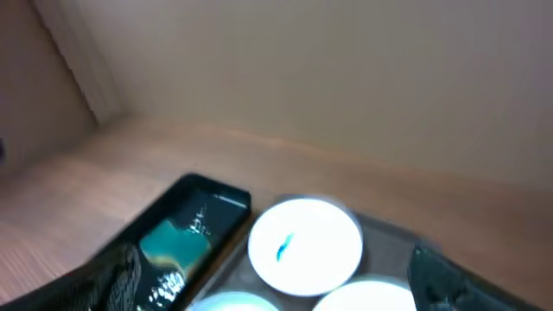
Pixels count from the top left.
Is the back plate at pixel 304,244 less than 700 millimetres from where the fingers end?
yes
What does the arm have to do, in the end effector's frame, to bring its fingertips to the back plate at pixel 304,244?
50 millimetres to the right, 266 millimetres down, 297 millimetres forward
